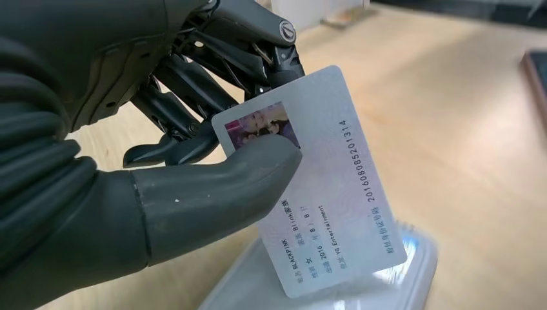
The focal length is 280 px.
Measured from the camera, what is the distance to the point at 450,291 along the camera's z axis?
0.132 meters

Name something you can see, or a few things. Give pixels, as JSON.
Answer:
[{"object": "card reader", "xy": [415, 274]}, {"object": "white ID card", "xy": [323, 187]}]

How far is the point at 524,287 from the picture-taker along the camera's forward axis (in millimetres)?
128

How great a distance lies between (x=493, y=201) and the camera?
0.534 ft

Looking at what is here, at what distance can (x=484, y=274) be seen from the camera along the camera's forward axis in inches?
5.31

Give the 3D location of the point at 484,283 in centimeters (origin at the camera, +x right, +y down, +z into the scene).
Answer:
(10.1, 6.1, 13.2)

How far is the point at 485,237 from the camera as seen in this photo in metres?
0.148

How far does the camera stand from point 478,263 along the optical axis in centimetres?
13.9

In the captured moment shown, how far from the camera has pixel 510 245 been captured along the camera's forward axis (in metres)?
0.143

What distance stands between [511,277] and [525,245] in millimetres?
22

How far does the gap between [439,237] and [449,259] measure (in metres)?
0.013

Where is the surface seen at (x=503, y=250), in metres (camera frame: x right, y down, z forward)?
(0.117, 0.048, 0.142)

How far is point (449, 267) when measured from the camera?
5.53 inches
